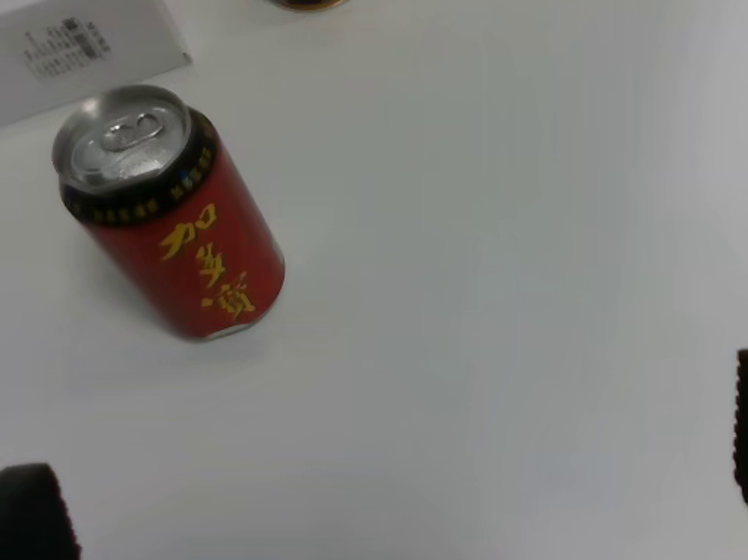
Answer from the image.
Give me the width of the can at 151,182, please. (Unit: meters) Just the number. 0.062
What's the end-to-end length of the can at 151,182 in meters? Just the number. 0.122
